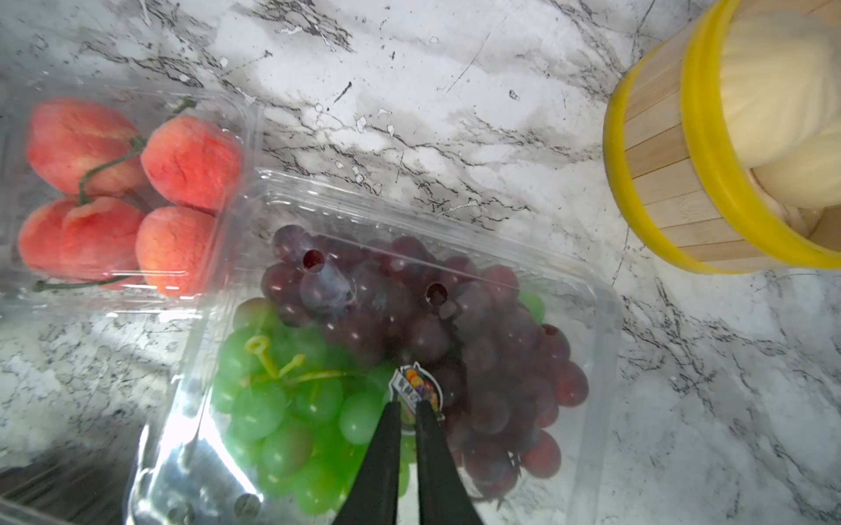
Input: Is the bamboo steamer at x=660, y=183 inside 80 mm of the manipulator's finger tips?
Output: No
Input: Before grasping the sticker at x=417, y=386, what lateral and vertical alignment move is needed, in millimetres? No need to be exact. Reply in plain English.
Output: You point straight at the sticker at x=417, y=386 after moving 2 mm to the right and 1 mm up.
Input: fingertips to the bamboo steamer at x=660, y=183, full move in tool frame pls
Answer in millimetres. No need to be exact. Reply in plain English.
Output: Measured from the fingertips in the end effector's frame, the bamboo steamer at x=660, y=183 lies 155 mm to the right, 44 mm up and 121 mm forward.
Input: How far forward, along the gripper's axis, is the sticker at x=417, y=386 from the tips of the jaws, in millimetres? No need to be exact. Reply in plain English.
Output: In the pointing direction, the distance still to close between the jaws and the sticker at x=417, y=386 is 12 mm.
